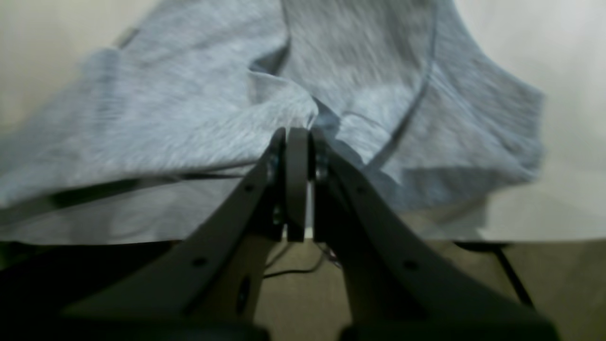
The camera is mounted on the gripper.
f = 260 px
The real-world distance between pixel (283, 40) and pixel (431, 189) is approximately 12.8 cm.
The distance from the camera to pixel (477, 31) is 13.0 cm.
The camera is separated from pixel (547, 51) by 12.3 cm.
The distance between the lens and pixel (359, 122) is 15.1 cm.
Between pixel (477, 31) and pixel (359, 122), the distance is 7.3 cm.
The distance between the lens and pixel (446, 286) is 5.1 cm.
